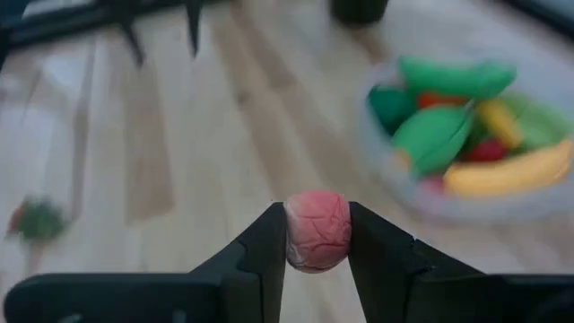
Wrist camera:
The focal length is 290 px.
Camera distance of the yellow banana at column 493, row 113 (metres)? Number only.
0.240
